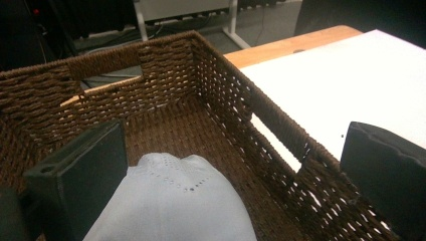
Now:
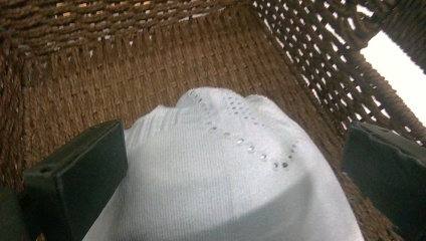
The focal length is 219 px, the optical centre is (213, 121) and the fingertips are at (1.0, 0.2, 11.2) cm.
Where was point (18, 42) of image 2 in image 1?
[35, 137]
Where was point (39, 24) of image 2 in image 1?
[51, 124]
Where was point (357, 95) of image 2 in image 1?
[256, 147]
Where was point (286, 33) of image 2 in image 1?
[219, 112]
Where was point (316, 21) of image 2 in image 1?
[228, 105]
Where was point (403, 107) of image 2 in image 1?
[273, 151]
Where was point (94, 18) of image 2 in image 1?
[88, 116]
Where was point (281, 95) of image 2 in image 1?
[219, 153]
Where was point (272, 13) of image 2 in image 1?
[209, 99]
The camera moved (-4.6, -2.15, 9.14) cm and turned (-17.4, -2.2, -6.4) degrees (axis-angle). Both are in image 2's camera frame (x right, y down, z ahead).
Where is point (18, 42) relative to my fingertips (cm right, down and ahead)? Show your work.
In image 1: (35, 137)
Lens distortion: small
Without the rotation = (35, 137) rotated by (17.4, 2.2, 6.4) degrees = (45, 50)
Disparity in x = 45 - 18 = 27 px
Pixels from centre = 45 - 213 = -168 px
Depth = (focal length * move right - pixels from centre * move ahead) / disparity = (219 * (-4.6) - (-168) * 9.14) / 27 = (-1007.4 - (-1535.52)) / 27 = 528.12 / 27 = 19.6 cm
Right of the camera ≈ -17.6 cm
Down from the camera ≈ -7.1 cm
Offset = (right, down, depth) - fingertips = (-17.6, -7.1, 19.6) - (1.0, 0.2, 11.2) = (-18.6, -7.3, 8.4) cm
Between the fingers? no
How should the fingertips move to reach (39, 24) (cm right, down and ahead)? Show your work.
In image 1: (51, 124)
Lens distortion: small
Without the rotation = (51, 124) rotated by (17.4, 2.2, 6.4) degrees = (60, 38)
Disparity in x = 60 - 39 = 21 px
Pixels from centre = 60 - 213 = -153 px
Depth = (focal length * move right - pixels from centre * move ahead) / disparity = (219 * (-4.6) - (-153) * 9.14) / 21 = (-1007.4 - (-1398.42)) / 21 = 391.02 / 21 = 18.6 cm
Right of the camera = (x - centre x) * depth / focal length = (39 - 213) * 18.6 / 219 = -14.8 cm
Down from the camera = (y - centre y) * depth / focal length = (24 - 121) * 18.6 / 219 = -8.2 cm
Offset = (right, down, depth) - fingertips = (-14.8, -8.2, 18.6) - (1.0, 0.2, 11.2) = (-15.8, -8.4, 7.4) cm
Between the fingers? no
